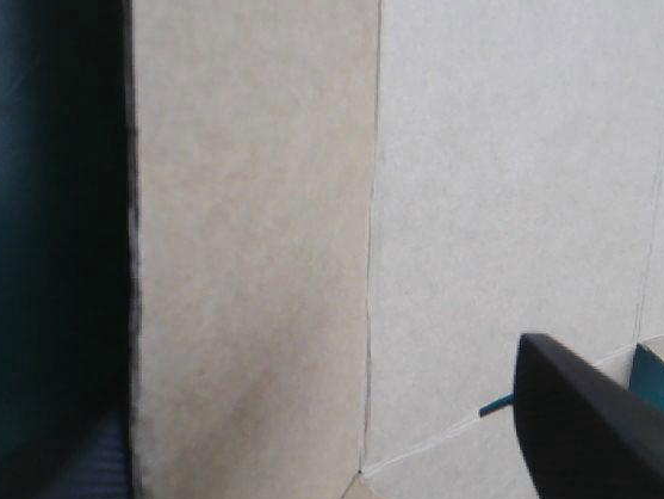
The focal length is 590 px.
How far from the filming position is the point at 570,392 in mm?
93

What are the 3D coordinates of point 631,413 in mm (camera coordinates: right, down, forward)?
(43, 23, 85)

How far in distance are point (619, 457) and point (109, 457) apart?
2.79 inches

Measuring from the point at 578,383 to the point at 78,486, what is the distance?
0.074m

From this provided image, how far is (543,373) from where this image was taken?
0.339 ft

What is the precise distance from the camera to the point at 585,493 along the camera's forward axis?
0.299 ft

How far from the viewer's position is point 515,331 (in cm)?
25.5

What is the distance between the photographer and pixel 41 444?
84mm

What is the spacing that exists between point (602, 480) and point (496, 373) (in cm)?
17.1

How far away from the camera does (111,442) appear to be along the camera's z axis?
0.291ft

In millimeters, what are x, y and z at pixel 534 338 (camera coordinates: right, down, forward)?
(39, 17, 114)

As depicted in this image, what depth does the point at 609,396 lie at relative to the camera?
9.0 centimetres

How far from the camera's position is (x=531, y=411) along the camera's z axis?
111mm

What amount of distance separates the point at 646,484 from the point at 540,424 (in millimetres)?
34

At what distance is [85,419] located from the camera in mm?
90

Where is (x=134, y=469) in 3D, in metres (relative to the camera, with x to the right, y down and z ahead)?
(-0.032, 0.035, 0.097)
